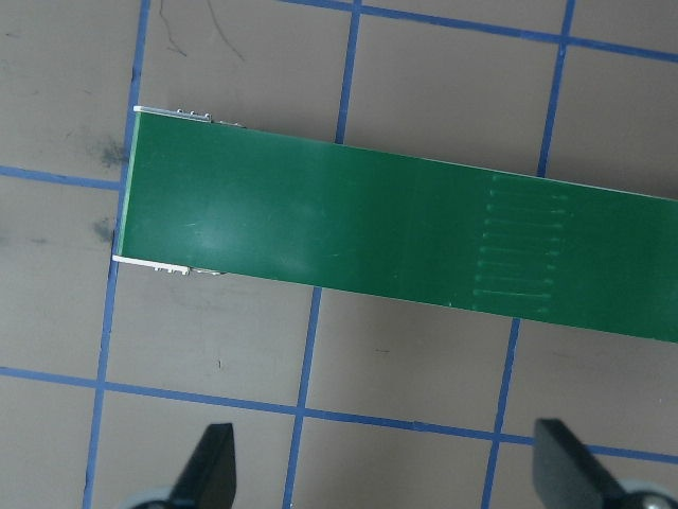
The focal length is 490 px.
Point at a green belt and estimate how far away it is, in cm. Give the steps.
Location: (225, 198)
Edge pixels: (396, 297), (418, 158)
Size in the image = sqrt((418 - 396)^2 + (297 - 158)^2) = 141 px
Physical size ≈ 14.6 cm
Depth = focal length * physical size / size in the image = 490 * 14.6 / 141 = 50.7 cm
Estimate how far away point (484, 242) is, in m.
0.515
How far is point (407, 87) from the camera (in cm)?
57.6
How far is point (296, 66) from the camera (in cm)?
57.3
